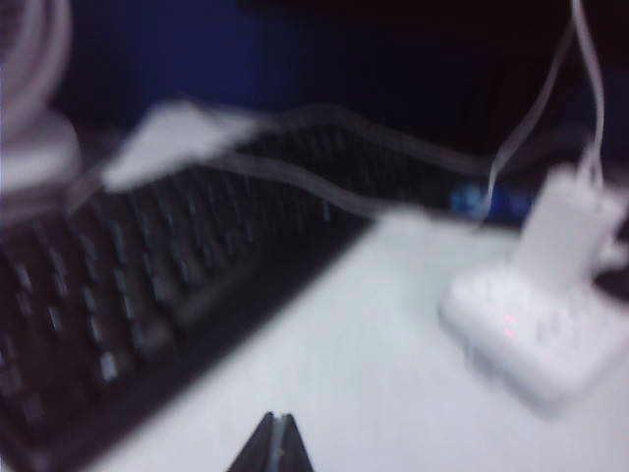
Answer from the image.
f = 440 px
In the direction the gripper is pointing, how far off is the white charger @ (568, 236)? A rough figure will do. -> ~18cm
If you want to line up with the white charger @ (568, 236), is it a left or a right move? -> right
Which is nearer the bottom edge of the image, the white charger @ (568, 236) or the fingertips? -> the fingertips
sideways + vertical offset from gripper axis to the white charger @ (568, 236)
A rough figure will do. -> right: 16cm; down: 6cm
